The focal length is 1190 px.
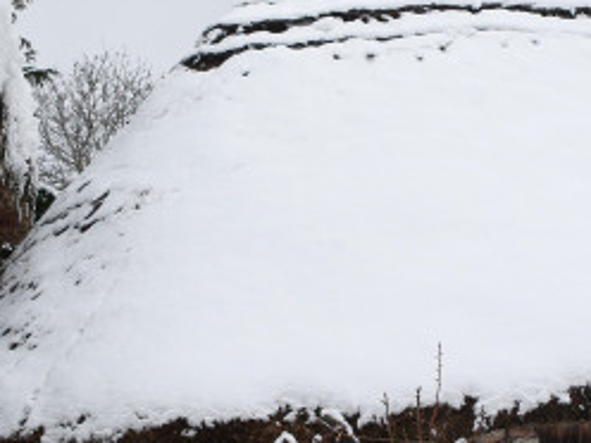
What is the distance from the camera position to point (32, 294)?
356 inches

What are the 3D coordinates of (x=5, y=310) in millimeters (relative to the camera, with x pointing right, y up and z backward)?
(-2146, -657, -9029)

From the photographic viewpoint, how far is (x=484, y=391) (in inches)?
273

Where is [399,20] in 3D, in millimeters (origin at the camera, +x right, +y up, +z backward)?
(969, 1877, -10981)

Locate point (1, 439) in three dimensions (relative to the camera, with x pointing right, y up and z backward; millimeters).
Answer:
(-1787, -1323, -7447)

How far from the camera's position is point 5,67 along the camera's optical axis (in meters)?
4.90

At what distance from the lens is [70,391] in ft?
24.6

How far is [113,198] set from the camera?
9.62m

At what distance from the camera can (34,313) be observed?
8.69m

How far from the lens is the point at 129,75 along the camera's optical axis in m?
26.8

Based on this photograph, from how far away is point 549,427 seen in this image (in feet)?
24.0

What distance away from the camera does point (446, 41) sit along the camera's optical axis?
35.0ft
